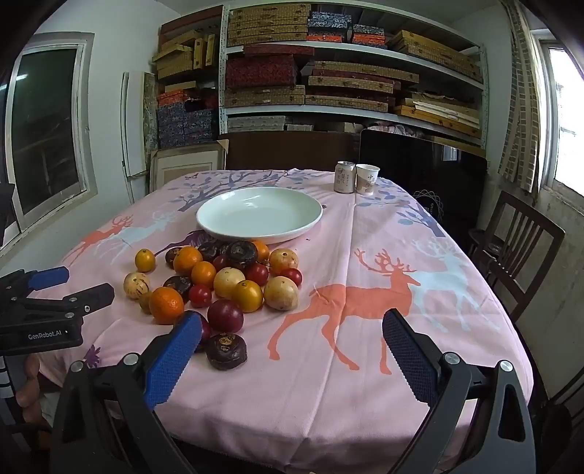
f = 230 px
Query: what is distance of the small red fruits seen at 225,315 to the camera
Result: 21.3 centimetres.
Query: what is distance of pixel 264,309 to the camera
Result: 26.1 centimetres.
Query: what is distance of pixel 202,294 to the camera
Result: 25.5 centimetres.
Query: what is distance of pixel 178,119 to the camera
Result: 136.4 centimetres.
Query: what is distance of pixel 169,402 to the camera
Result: 14.0 centimetres.
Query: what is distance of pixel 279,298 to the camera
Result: 24.8 centimetres.
